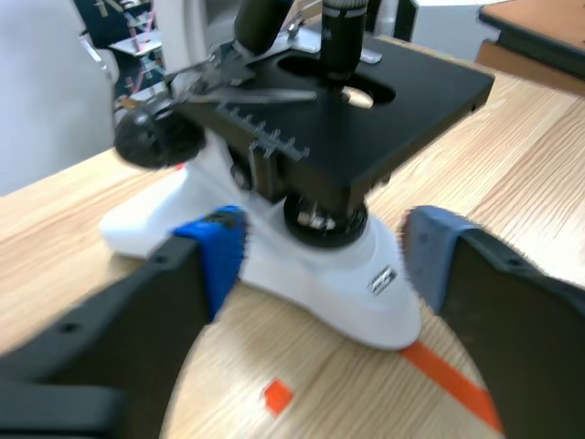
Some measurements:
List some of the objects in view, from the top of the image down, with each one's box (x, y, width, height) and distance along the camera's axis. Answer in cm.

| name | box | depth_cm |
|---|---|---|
| white microscope | [101, 0, 392, 349] | 16.9 |
| orange tape | [400, 341, 104, 93] | 25.8 |

